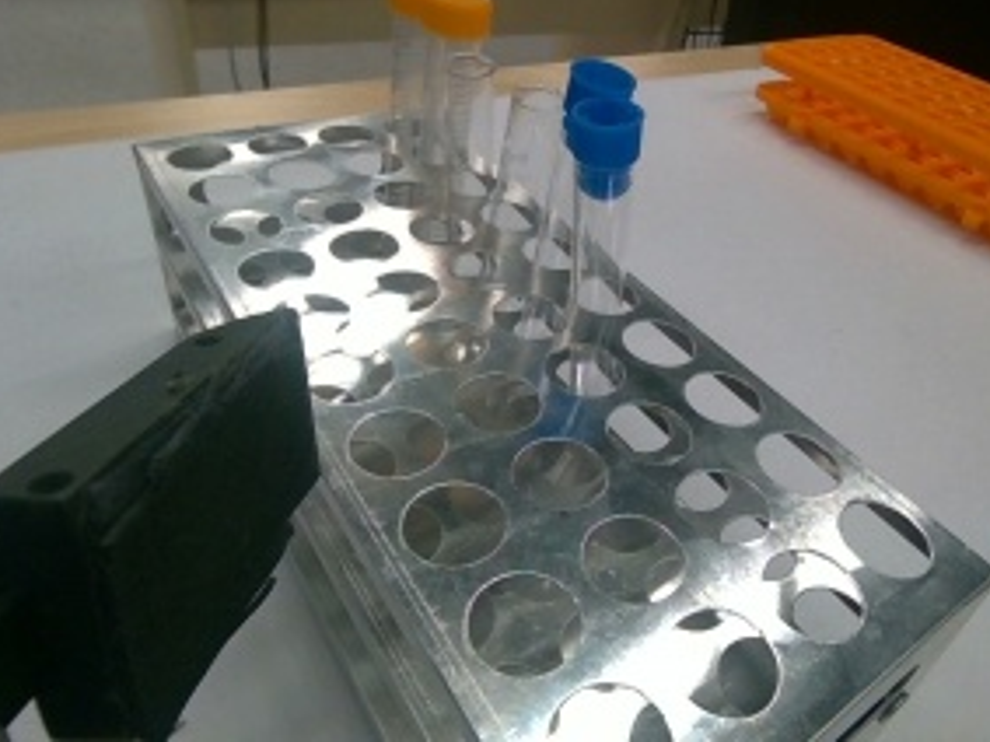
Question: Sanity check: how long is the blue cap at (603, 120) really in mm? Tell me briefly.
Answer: It comes to about 22 mm.

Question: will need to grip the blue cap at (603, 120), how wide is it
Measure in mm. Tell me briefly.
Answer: That'd be about 15 mm.

